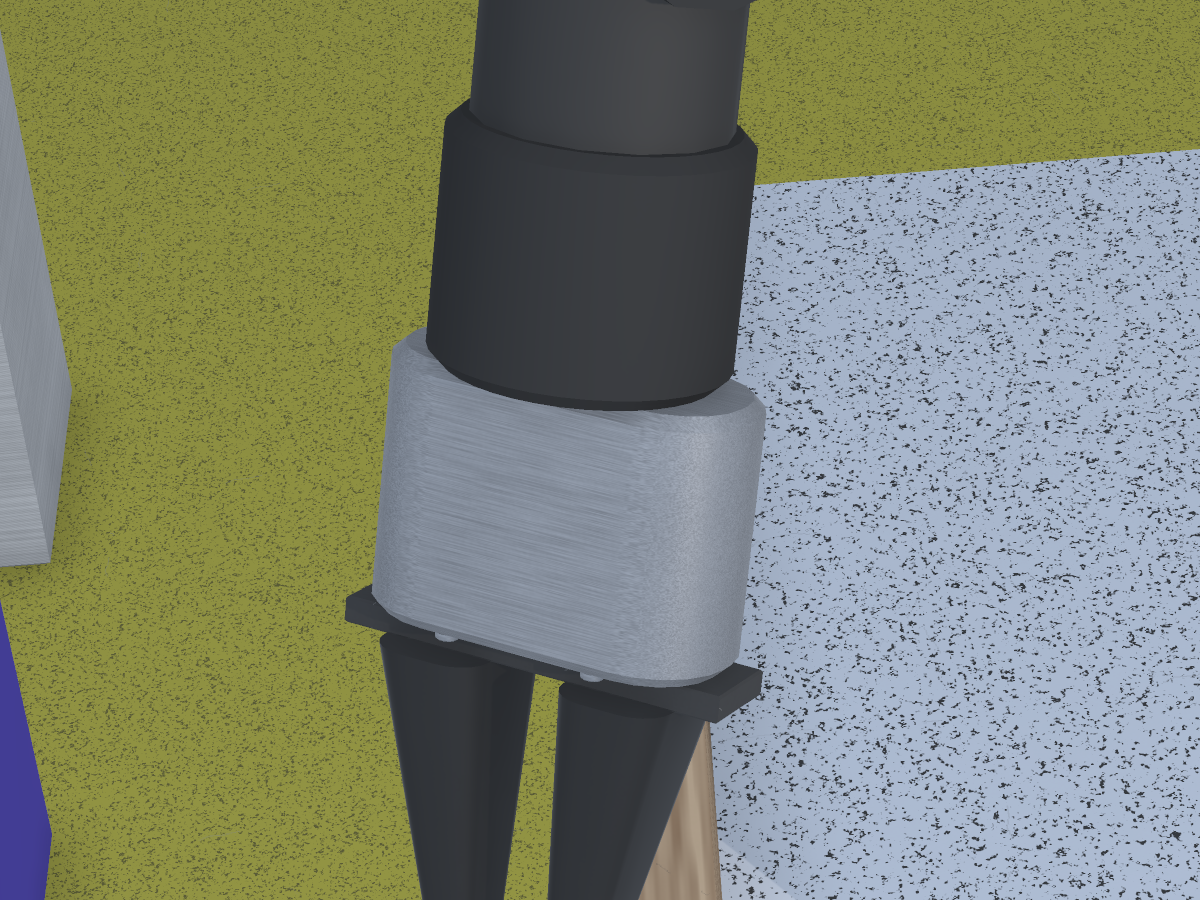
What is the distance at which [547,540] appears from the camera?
0.834 metres

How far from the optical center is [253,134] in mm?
2874

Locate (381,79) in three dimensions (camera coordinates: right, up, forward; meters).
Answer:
(-0.154, 0.261, 2.916)

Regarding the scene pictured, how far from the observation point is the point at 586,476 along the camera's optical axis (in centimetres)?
82.6

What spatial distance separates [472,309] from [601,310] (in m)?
0.027

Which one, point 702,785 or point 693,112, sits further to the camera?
point 702,785

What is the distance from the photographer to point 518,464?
0.833m

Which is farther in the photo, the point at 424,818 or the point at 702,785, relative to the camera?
the point at 702,785

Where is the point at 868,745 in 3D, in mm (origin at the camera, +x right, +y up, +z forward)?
(76, -84, 1173)

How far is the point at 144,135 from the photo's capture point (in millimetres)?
2884

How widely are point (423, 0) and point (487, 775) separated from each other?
2.164 m

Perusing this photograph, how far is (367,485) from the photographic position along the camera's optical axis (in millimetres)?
2552

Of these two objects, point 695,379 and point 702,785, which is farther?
point 702,785

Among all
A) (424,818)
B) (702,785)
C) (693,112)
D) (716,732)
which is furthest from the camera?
(716,732)

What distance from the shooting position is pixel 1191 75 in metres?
2.837

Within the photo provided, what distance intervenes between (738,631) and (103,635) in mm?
1646

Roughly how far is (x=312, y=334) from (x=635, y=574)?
6.126 feet

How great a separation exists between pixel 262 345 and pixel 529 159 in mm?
1885

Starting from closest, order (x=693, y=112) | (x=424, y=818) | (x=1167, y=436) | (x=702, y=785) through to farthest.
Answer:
(x=693, y=112)
(x=424, y=818)
(x=702, y=785)
(x=1167, y=436)

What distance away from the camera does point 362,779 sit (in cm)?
234.0

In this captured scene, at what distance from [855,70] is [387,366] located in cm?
44.2

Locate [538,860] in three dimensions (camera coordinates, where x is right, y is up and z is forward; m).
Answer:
(-0.034, -0.226, 2.276)

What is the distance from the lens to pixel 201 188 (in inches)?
111.25
